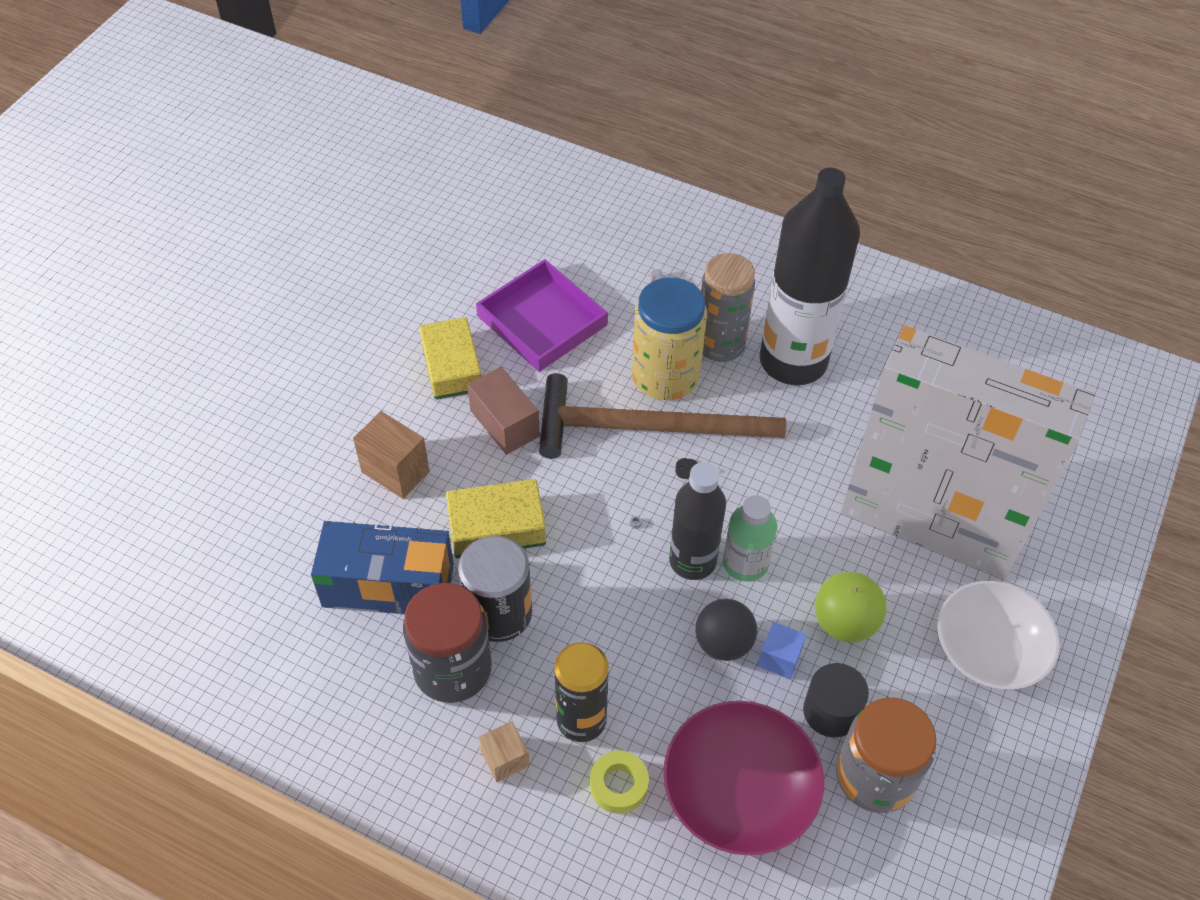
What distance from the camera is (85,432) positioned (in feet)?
5.275

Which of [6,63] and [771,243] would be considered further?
[6,63]

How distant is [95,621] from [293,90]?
0.885m

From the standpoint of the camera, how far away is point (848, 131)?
309.9 cm

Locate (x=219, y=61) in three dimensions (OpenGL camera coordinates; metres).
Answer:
(-0.574, 0.586, -2.000)

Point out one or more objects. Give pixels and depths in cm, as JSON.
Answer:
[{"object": "jar", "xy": [886, 755], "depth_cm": 127.0}, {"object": "box", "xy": [378, 565], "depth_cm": 142.1}]

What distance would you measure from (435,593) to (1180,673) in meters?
1.547

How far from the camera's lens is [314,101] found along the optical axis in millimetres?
1952

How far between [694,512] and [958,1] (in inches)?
96.99

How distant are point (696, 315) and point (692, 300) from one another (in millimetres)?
23

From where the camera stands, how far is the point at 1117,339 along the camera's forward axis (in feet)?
5.608

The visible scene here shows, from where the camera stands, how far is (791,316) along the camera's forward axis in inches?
61.48

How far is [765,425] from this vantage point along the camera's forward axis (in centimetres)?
159.5

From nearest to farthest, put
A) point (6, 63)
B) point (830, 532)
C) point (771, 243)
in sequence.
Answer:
point (830, 532)
point (771, 243)
point (6, 63)

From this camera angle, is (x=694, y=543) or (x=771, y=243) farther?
(x=771, y=243)

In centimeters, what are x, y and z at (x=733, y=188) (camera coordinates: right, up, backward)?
(30.1, 58.9, -298.8)

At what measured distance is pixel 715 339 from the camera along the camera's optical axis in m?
1.640

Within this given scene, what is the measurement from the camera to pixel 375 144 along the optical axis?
1.901 metres
